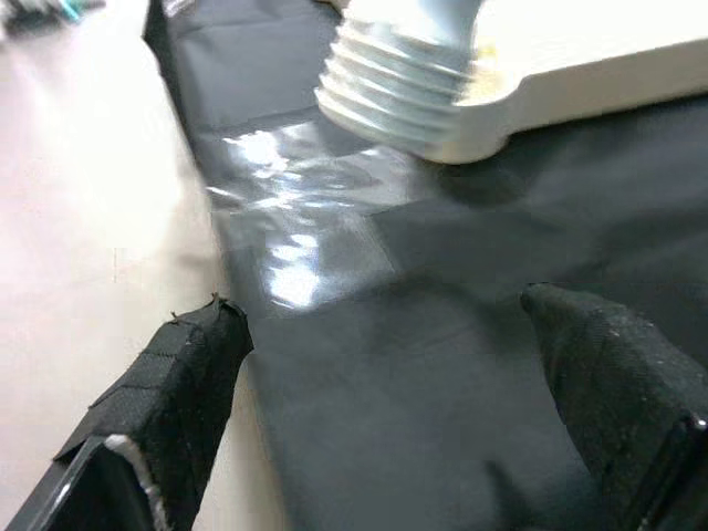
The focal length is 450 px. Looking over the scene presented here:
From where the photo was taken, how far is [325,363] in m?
0.19

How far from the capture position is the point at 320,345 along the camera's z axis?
0.20 meters

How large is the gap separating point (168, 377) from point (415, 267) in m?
0.16

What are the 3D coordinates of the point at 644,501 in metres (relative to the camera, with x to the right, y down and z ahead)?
(0.042, 0.035, 0.066)

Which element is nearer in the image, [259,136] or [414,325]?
[414,325]

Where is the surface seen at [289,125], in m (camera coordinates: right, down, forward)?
(-0.048, -0.097, 0.307)

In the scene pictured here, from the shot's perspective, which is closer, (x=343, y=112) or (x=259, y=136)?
(x=343, y=112)

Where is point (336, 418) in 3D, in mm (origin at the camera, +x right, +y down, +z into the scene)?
(-9, 59, 175)

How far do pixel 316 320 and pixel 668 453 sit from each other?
15.6 centimetres

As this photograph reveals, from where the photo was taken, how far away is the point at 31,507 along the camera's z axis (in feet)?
0.17

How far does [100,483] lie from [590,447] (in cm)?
7.7

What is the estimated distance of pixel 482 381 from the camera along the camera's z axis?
0.18m

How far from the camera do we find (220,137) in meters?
0.29

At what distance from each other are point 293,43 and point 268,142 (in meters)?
0.16

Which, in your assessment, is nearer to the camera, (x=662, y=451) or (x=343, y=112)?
(x=662, y=451)

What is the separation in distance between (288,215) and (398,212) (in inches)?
2.39

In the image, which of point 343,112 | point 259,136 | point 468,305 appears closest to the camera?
point 343,112

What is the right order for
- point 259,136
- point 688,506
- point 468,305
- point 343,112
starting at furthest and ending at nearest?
point 259,136, point 468,305, point 343,112, point 688,506

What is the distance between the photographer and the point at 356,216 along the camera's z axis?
0.806 feet

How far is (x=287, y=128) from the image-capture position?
1.001 feet

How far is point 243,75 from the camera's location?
35.9 cm

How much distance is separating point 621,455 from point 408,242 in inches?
6.58

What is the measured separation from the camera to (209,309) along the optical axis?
3.63 inches
